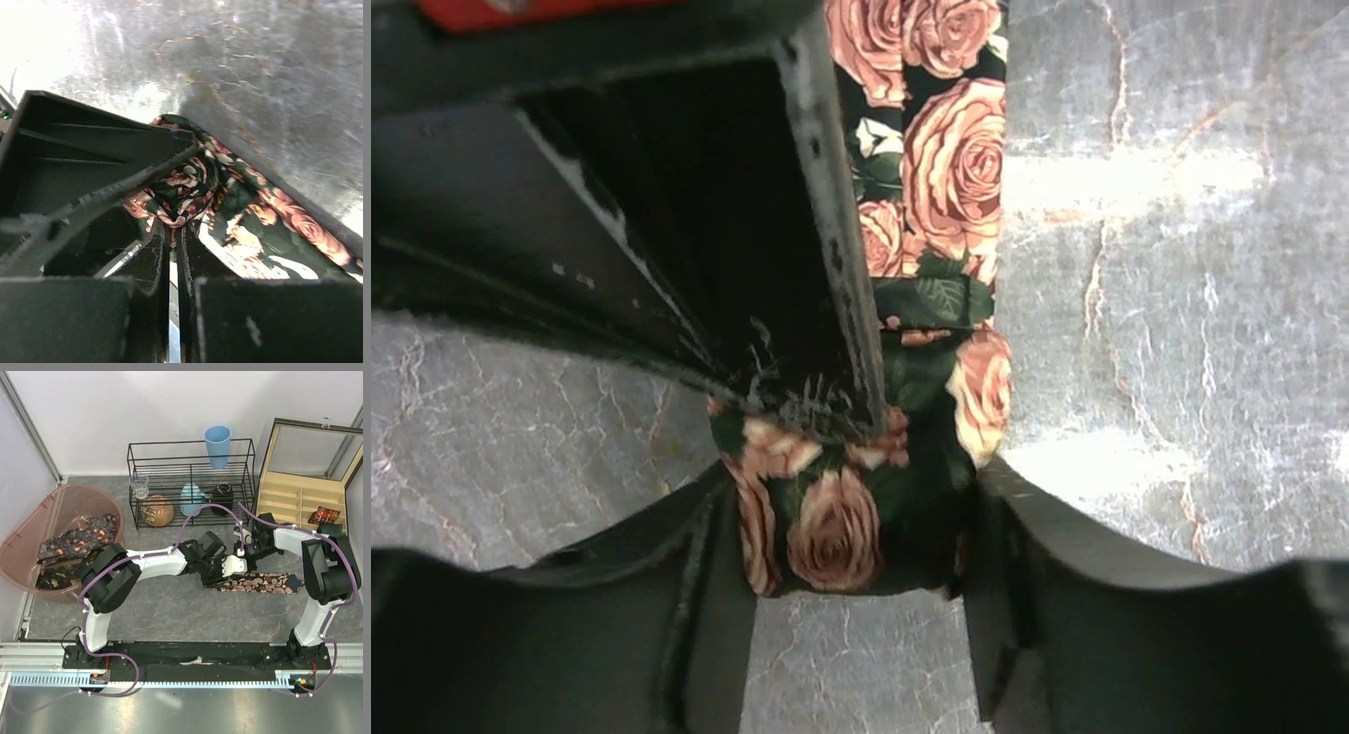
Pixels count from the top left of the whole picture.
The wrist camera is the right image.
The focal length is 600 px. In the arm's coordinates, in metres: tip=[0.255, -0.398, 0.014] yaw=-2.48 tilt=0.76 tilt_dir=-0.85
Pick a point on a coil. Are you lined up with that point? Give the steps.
Coil: at (831, 544)
Spot straight below the gripper: (862, 444)
Error right in the picture ≈ -0.003 m
Error up in the picture ≈ -0.009 m
Picture right, in the arm's axes = (cos(yaw), sin(yaw)) = (cos(-2.48), sin(-2.48)) = (-0.789, -0.614)
Picture up, in the arm's axes = (-sin(yaw), cos(yaw)) = (0.614, -0.789)
Move = error right × picture right + error up × picture up = -0.003 × (-0.789, -0.614) + (-0.009) × (0.614, -0.789) = (-0.003, 0.009) m
Target = tip + move = (0.255, -0.398) + (-0.003, 0.009) = (0.252, -0.389) m
Length of the move = √((-0.003)² + 0.009²) = 0.009 m
Lined up (within 0.02 m)? 0.009 < 0.02, so yes
